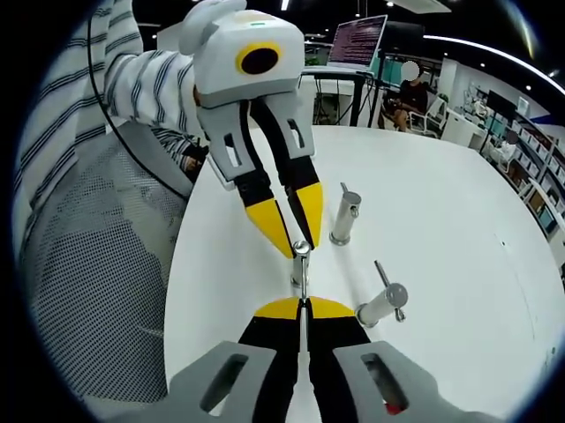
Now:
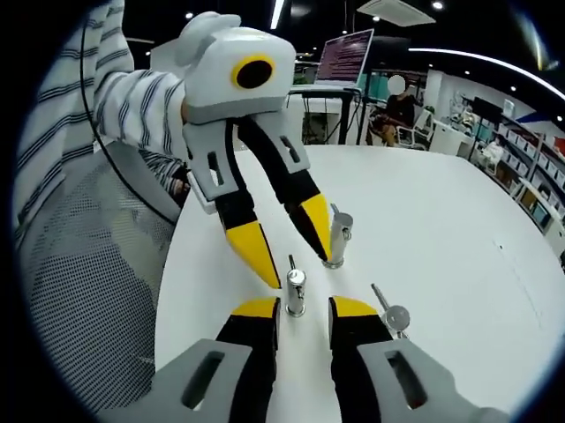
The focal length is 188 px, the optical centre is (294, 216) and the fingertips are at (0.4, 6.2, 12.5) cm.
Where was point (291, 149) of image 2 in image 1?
[298, 133]
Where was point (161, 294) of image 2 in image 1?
[172, 271]
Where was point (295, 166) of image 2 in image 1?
[299, 152]
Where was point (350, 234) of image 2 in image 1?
[357, 213]
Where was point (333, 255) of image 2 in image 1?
[340, 232]
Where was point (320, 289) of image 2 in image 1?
[326, 263]
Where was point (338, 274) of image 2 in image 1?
[344, 251]
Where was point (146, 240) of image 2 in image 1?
[156, 216]
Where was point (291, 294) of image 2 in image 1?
[296, 264]
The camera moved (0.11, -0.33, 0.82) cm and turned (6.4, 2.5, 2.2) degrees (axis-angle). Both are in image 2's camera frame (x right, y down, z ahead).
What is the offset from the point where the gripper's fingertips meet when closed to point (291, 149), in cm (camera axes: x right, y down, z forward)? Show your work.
In image 1: (298, 133)
Lens distortion: small
Without the rotation = (298, 133) rotated by (-6.4, -2.5, -2.2) degrees = (287, 157)
Disparity in y = 157 - 149 = 8 px, too small to triangulate
Depth by eye ≈ 13.9 cm
Right of the camera ≈ -0.2 cm
Down from the camera ≈ -5.2 cm
Offset = (right, down, depth) - fingertips = (-0.2, -5.2, 13.9) - (0.4, 6.2, 12.5) = (-0.6, -11.4, 1.4) cm
If I closed now, would that point be between the fingertips? no
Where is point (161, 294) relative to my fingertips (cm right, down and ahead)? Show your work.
In image 1: (172, 271)
Lens distortion: too large to triangulate
Depth by eye ≈ 16.0 cm
Right of the camera ≈ -15.1 cm
Down from the camera ≈ 9.0 cm
Offset = (right, down, depth) - fingertips = (-15.1, 9.0, 16.0) - (0.4, 6.2, 12.5) = (-15.5, 2.8, 3.5) cm
If I closed now, would that point be between the fingertips? no
